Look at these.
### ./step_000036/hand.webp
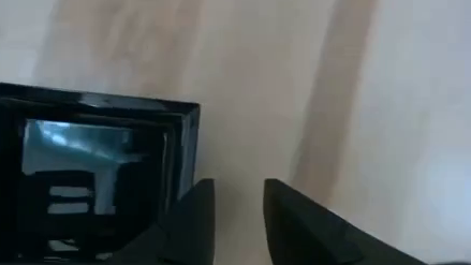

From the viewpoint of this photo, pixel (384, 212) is 12.9 cm away.
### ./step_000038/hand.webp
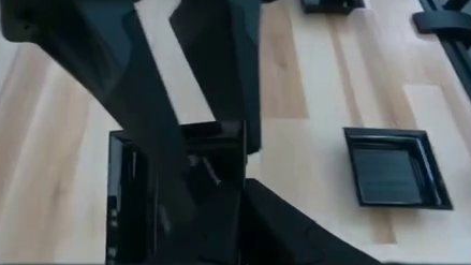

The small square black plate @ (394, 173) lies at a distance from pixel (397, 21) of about 18.1 cm.
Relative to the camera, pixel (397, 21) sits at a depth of 36.2 cm.
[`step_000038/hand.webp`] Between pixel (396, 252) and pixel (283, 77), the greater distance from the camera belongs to pixel (283, 77).
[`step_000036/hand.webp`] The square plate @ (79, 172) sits 9.1 cm from the camera.
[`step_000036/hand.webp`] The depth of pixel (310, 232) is 7.1 cm.
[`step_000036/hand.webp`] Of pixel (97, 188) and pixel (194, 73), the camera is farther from pixel (194, 73).
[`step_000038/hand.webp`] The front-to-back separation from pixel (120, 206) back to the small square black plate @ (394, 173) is 14.1 cm.
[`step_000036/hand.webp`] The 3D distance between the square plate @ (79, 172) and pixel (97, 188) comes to 0.7 cm.
